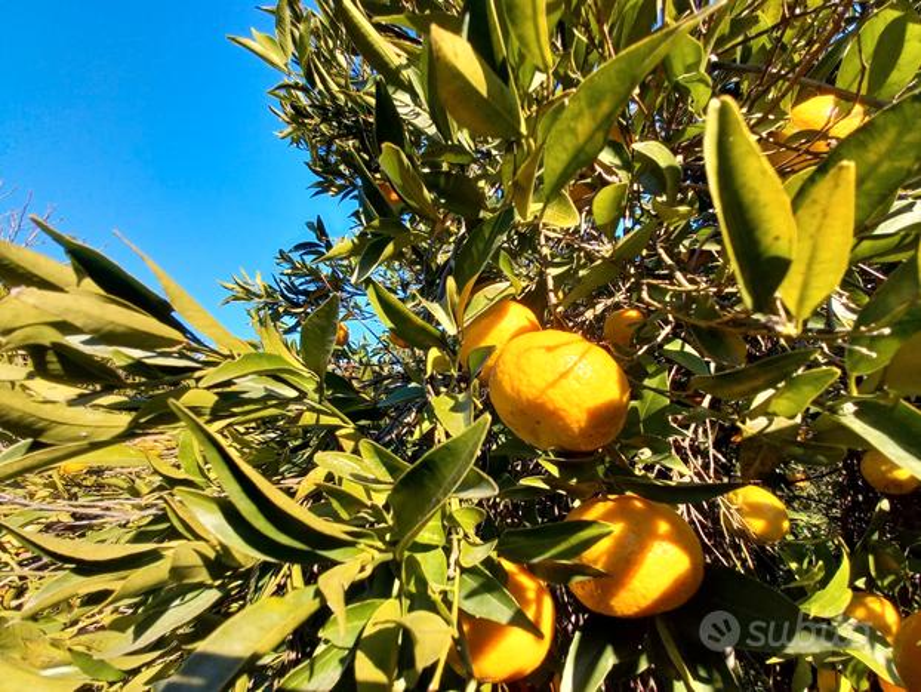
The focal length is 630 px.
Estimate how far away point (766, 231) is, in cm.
19.4
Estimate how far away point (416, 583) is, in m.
0.266
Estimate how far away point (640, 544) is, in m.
0.297
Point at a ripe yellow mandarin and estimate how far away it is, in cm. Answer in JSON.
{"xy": [638, 559], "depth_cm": 29.3}
